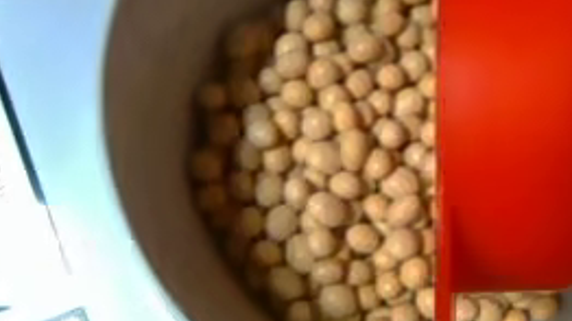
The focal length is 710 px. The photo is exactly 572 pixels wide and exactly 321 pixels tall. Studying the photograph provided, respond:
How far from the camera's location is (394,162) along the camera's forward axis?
14.9 cm

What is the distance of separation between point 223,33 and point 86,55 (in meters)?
0.046

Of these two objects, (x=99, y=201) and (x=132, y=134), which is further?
(x=99, y=201)

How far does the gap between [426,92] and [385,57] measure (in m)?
0.012

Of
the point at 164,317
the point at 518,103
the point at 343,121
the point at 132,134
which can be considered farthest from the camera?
the point at 164,317

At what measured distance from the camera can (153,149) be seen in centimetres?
13.7

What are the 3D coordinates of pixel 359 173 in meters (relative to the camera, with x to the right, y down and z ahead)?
(0.016, 0.003, 0.149)

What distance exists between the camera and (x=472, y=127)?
8.8cm

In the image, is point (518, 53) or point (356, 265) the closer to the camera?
point (518, 53)

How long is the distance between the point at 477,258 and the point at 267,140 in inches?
2.54

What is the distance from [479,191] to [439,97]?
13mm

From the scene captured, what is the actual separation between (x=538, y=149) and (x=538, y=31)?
0.049 feet

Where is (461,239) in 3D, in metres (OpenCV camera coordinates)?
(0.024, 0.011, 0.094)

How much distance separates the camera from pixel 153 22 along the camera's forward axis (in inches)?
5.31

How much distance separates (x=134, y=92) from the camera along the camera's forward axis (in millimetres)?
131

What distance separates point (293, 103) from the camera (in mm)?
155

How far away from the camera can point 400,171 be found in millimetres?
149

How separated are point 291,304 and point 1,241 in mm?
74

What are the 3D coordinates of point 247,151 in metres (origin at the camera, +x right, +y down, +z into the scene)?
(-0.007, -0.002, 0.152)

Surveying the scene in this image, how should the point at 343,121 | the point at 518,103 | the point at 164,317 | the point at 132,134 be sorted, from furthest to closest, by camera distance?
the point at 164,317, the point at 343,121, the point at 132,134, the point at 518,103

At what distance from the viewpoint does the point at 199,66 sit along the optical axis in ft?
0.501

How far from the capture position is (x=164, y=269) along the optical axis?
0.120 m

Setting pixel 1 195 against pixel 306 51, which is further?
pixel 1 195
